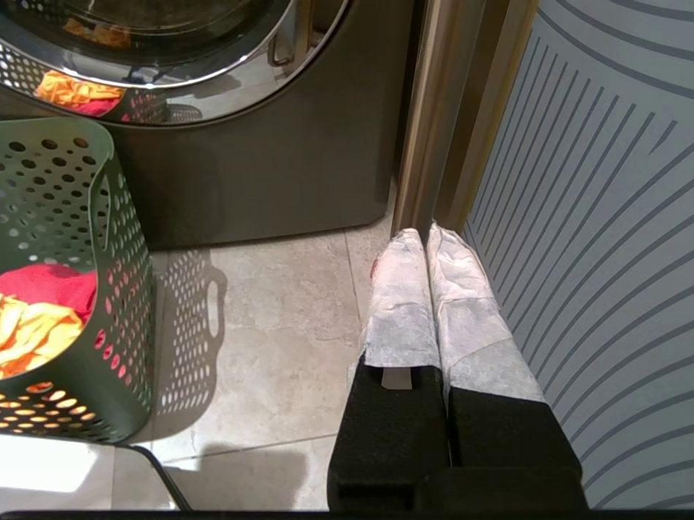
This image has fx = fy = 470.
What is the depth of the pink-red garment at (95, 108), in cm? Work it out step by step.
Actual size ≈ 5.2 cm
Opposite edges: (77, 111), (115, 105)
Apparent size = √((115 - 77)² + (111 - 105)²) = 38 px
Distance from the camera = focal length · actual size / apparent size = 470 · 5.2 / 38 = 64.3 cm
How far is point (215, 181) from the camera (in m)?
0.762
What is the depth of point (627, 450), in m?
0.225
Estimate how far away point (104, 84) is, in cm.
59.1
